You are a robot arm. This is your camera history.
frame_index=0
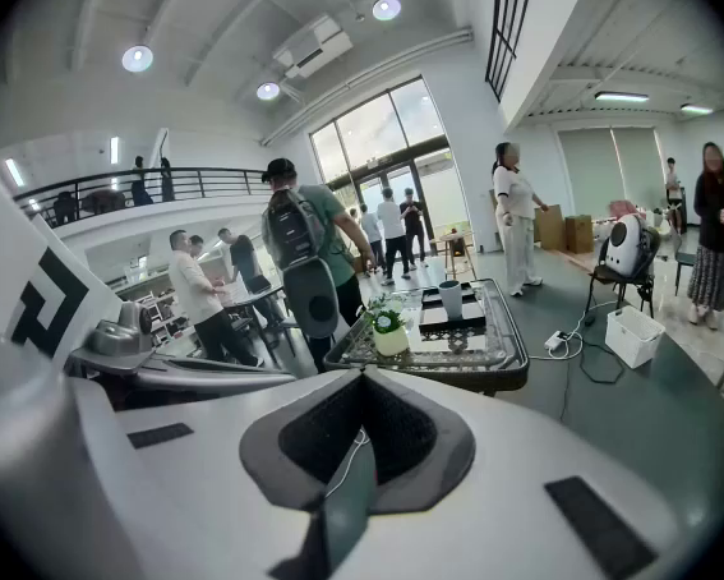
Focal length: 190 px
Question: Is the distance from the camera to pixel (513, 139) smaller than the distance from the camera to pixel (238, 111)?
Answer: yes

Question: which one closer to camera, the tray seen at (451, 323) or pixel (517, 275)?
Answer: the tray seen at (451, 323)

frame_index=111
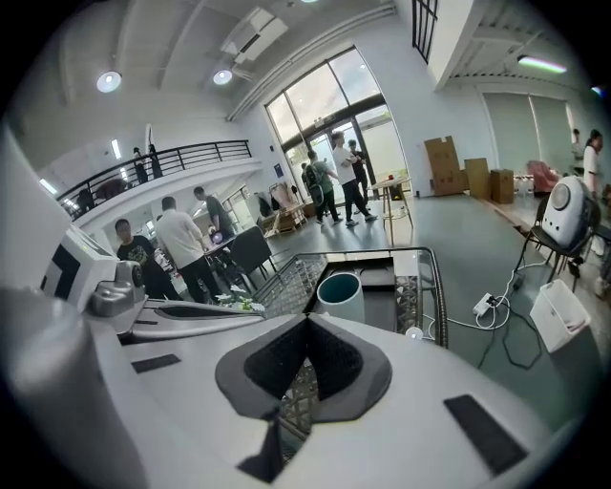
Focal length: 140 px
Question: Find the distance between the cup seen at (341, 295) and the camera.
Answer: 0.28m

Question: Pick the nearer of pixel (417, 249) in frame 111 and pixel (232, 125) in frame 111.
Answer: pixel (417, 249) in frame 111

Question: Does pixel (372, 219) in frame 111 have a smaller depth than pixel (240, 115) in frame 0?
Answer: yes

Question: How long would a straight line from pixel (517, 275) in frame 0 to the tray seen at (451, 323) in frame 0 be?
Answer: 1.95m

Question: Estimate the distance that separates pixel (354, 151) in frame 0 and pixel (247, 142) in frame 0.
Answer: 2.98m

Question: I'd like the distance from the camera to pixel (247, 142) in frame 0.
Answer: 3.92m

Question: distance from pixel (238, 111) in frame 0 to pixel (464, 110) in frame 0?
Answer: 5.74m

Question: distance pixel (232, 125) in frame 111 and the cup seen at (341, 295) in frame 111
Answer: 6.33m

